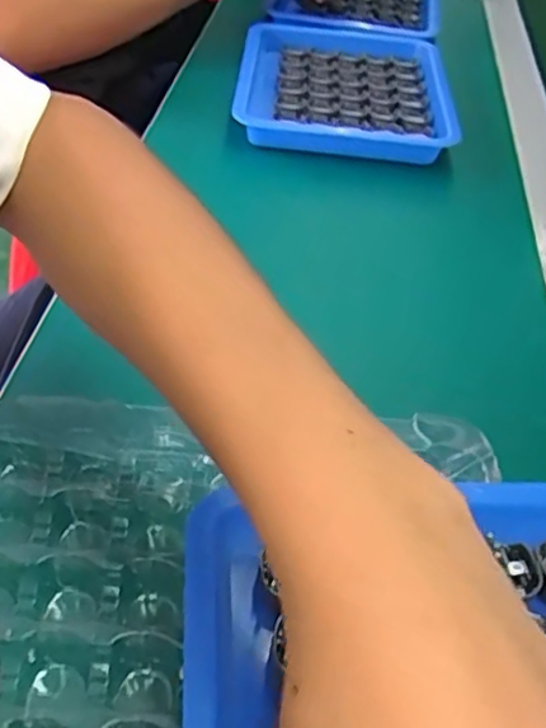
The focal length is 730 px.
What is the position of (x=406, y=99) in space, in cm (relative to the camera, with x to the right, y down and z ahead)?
(11.4, -22.6, 65.2)

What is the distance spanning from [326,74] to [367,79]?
36 millimetres

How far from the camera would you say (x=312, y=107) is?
616 mm

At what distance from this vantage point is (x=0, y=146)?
25.1cm

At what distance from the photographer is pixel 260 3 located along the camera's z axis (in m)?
0.735

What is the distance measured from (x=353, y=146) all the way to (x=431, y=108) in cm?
9.5

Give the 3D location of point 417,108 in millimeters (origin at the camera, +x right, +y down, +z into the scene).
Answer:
(120, -214, 638)

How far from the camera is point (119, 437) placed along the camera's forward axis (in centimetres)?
33.4

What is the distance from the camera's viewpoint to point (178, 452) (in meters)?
0.333

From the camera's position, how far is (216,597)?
9.87 inches

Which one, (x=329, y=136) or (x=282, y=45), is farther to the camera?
(x=282, y=45)

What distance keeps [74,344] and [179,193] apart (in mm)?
183

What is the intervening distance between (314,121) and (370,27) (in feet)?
0.695

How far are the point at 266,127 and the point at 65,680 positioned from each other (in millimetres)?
438

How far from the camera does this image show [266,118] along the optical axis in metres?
0.570

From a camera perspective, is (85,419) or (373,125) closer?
(85,419)

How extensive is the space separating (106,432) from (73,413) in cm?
1.9

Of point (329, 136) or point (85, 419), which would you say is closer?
point (85, 419)

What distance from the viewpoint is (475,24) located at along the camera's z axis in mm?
827

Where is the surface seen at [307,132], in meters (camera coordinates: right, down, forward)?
(0.026, -0.177, 0.577)

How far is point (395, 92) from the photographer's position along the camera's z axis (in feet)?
2.170

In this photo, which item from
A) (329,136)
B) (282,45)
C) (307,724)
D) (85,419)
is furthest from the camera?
(282,45)

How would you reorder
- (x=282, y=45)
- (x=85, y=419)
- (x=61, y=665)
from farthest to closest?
(x=282, y=45), (x=85, y=419), (x=61, y=665)
